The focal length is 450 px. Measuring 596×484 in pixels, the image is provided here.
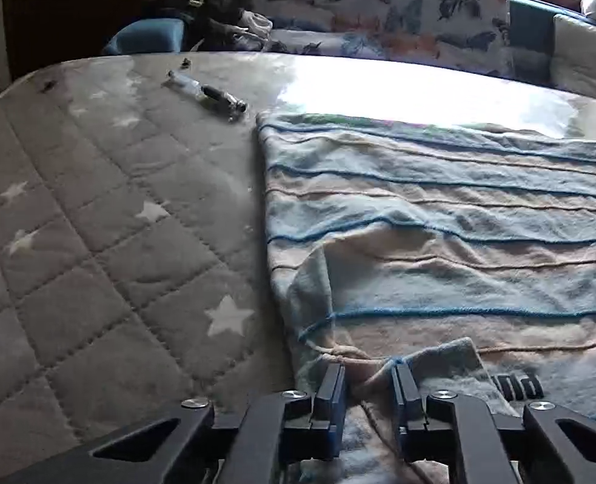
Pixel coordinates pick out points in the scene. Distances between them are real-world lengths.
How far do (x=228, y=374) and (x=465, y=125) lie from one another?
330 millimetres

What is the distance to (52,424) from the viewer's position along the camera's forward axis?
152 mm

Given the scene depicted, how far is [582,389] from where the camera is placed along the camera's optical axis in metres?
0.161

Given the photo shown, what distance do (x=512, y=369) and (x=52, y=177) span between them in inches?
12.64

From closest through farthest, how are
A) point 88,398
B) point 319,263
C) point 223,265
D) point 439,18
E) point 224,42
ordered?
point 88,398 → point 319,263 → point 223,265 → point 224,42 → point 439,18

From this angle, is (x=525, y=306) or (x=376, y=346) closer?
(x=376, y=346)

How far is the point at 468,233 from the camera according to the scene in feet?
0.840

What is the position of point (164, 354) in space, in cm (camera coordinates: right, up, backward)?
(-5.8, -4.7, -18.3)

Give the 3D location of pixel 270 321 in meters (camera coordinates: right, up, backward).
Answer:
(-0.013, -0.035, -0.200)

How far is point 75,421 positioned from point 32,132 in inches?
12.37

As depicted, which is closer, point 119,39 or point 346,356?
point 346,356

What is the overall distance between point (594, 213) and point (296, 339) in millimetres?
258

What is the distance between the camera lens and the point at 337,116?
1.173ft

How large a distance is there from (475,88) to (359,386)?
1.517 feet

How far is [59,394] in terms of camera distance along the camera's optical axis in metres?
0.164

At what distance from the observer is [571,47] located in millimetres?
1679

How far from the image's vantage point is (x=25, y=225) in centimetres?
25.2

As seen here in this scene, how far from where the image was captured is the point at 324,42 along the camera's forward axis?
1.594m

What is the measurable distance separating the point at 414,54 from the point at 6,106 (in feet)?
5.206

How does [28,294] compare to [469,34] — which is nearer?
[28,294]

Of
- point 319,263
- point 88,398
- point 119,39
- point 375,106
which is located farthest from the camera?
point 119,39

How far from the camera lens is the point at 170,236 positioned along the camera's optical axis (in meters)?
0.246

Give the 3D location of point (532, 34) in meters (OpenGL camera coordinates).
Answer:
(1.047, 0.993, -1.731)
